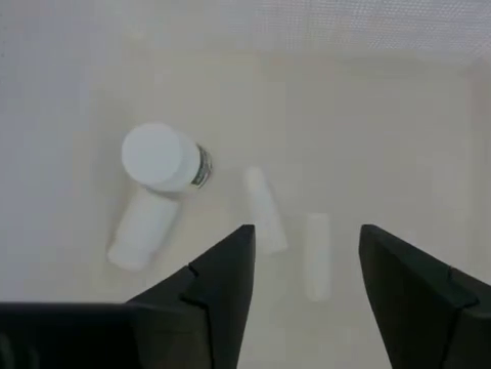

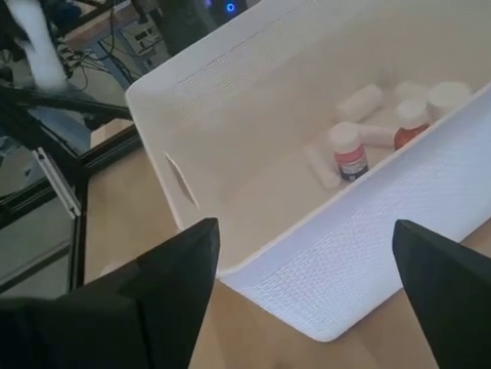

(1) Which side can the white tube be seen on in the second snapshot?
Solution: right
